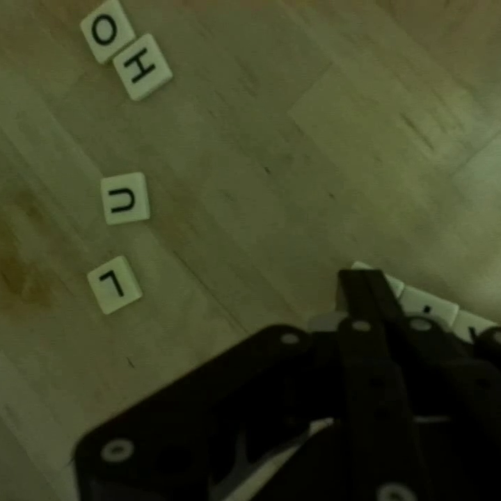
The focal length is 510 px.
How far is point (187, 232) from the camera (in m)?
0.199
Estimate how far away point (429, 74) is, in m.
0.168
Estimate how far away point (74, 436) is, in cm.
22.3
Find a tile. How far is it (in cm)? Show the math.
Position in the image: (140, 63)
Endpoints: (130, 45), (155, 90)
Apparent span = sqrt((155 - 130)**2 + (90 - 45)**2) = 51 px
Physical span ~ 2.1 cm
Depth = focal length * physical span / apparent span = 510 * 2.1 / 51 = 21.0 cm
